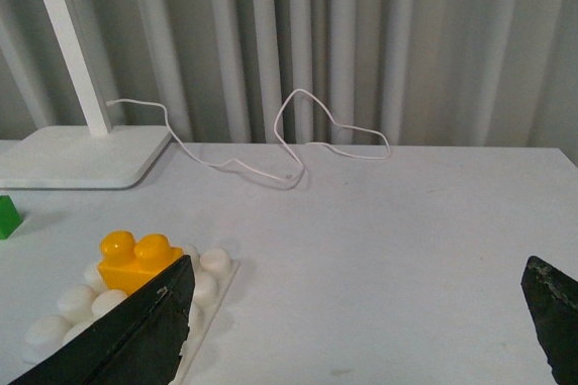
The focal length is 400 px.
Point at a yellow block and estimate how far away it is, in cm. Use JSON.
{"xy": [129, 264], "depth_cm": 30.6}
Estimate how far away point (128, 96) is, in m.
0.627
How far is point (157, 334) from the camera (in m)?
0.081
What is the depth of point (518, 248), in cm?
39.7
